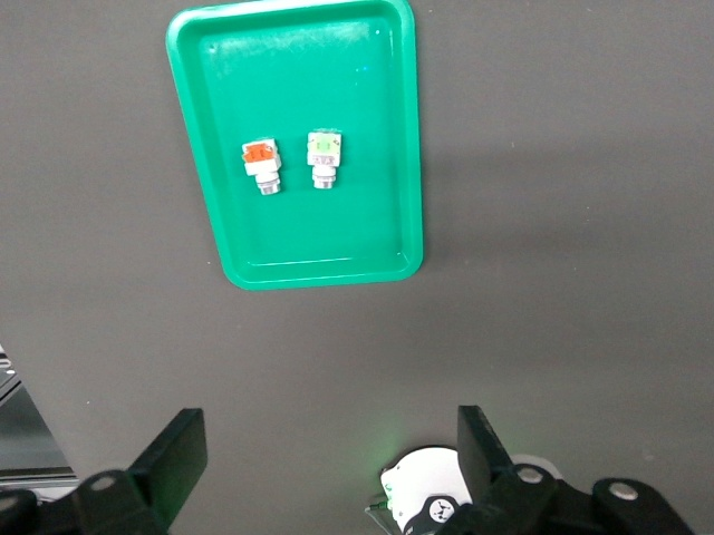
the green tray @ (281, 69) from gripper fingertips: 0.448 metres.
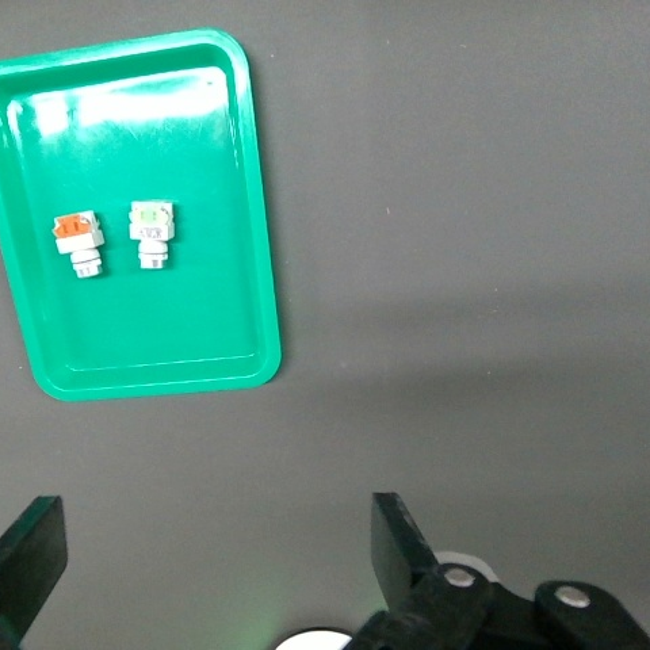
the green tray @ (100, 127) from gripper fingertips: 0.448 metres.
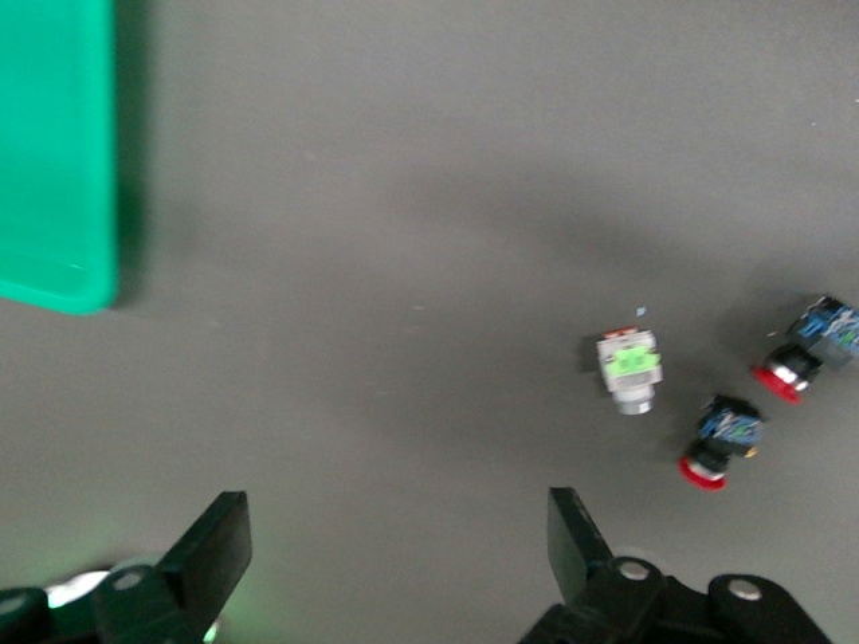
the green tray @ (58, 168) from gripper fingertips: 0.360 metres.
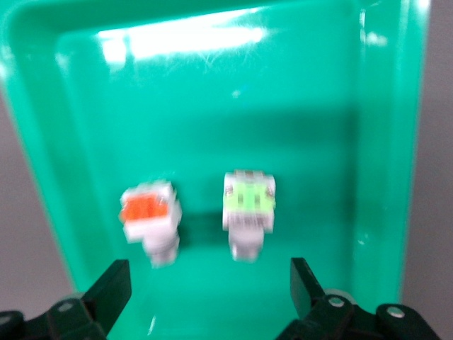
the green tray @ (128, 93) from gripper fingertips: 0.146 metres.
